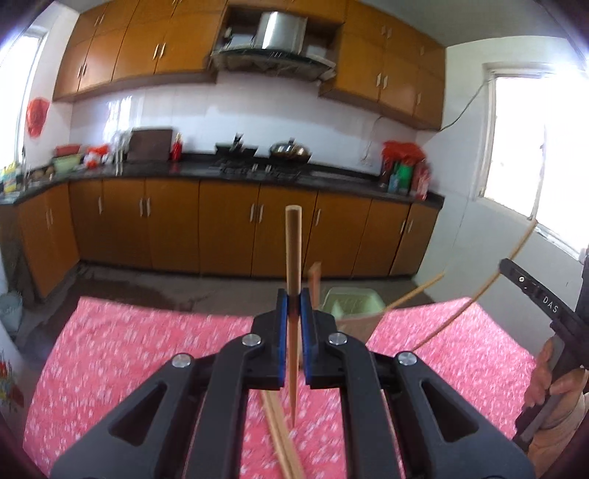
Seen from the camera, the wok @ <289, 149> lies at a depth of 1500 mm.
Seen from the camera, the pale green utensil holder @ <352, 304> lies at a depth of 381 mm.
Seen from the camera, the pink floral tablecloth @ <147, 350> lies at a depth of 324 mm.
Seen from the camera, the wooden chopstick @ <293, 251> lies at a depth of 101 mm.
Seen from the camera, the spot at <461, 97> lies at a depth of 1293 mm.
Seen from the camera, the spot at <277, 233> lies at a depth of 1550 mm.
